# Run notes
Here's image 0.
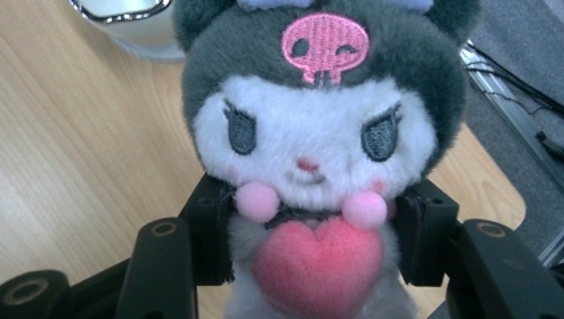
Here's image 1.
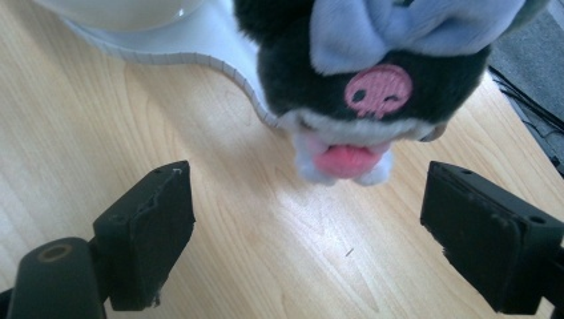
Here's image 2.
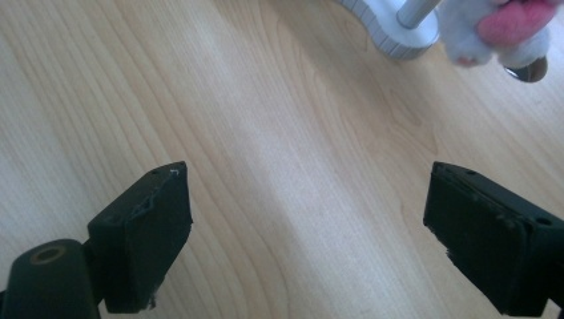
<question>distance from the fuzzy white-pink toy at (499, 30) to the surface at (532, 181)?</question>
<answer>approximately 15.1 cm</answer>
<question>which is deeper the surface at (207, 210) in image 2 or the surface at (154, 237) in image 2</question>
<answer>the surface at (207, 210) in image 2</answer>
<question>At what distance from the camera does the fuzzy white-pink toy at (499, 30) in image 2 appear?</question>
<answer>approximately 14.4 cm</answer>
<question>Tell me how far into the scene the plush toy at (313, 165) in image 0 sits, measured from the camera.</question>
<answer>approximately 6.9 cm</answer>
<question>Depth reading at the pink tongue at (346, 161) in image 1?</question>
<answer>approximately 12.7 cm</answer>
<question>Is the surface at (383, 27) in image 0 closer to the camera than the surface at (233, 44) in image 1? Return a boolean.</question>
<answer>true</answer>
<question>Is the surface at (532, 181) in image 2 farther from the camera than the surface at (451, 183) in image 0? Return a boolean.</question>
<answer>false</answer>
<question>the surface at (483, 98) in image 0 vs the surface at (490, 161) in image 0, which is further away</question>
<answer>the surface at (483, 98) in image 0</answer>
